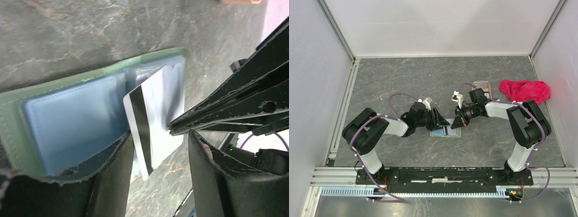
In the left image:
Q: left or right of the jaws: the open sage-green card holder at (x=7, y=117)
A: left
